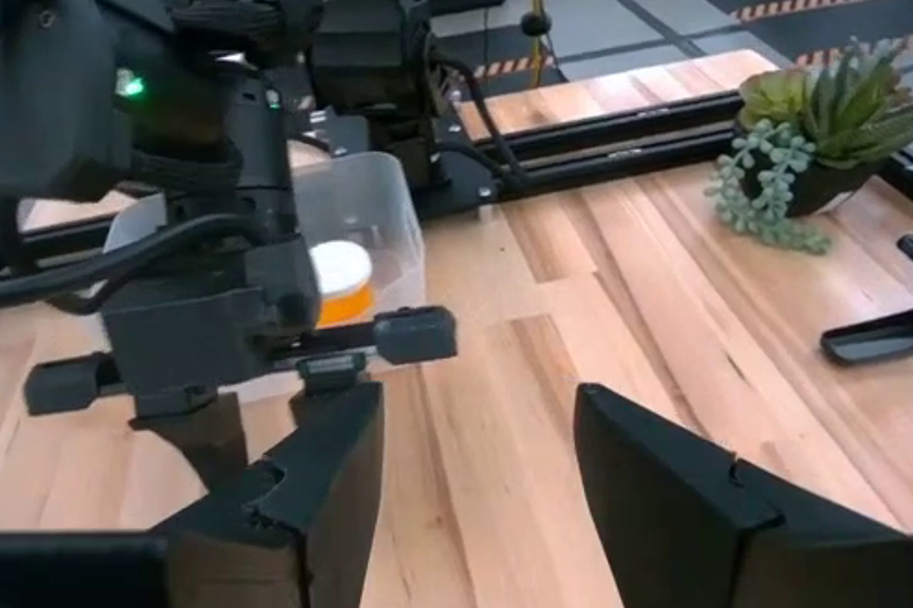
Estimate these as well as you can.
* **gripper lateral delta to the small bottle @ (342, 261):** 2.5 in to the left
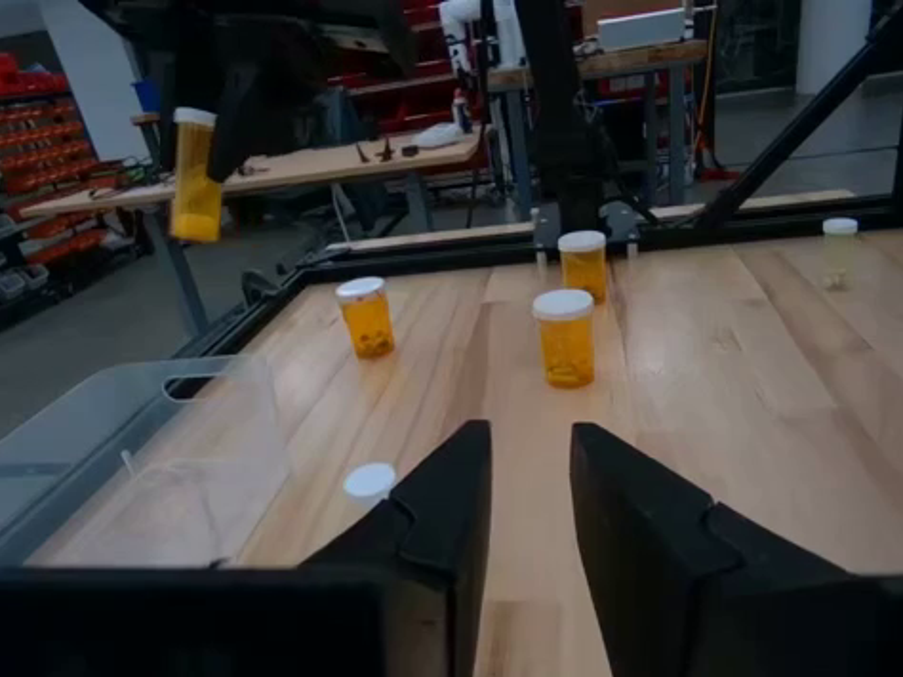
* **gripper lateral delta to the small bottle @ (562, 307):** 1.8 in to the right
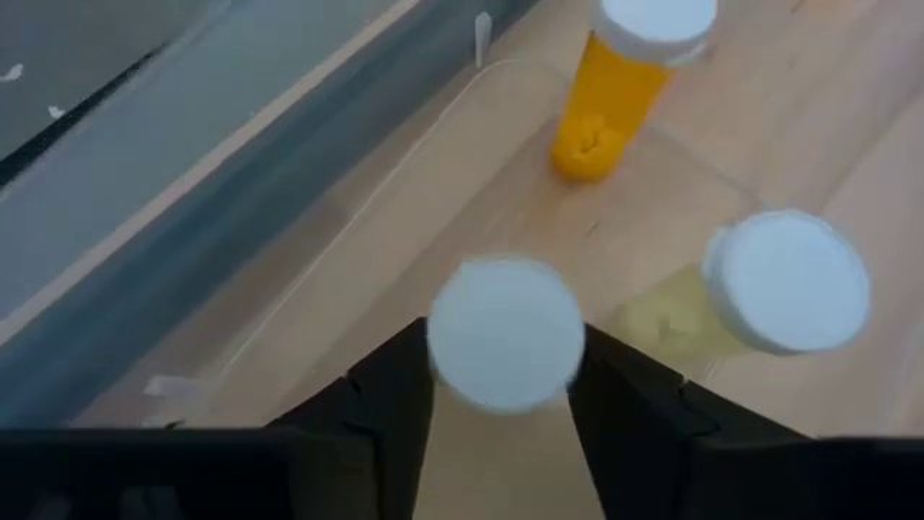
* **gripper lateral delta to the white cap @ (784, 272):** 1.6 in to the right
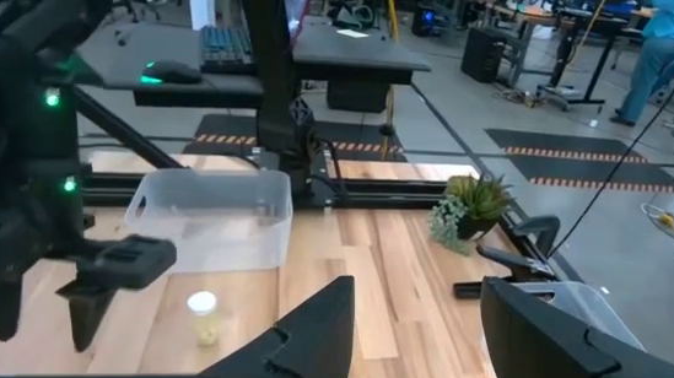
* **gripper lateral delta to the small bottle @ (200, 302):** 7.9 in to the left
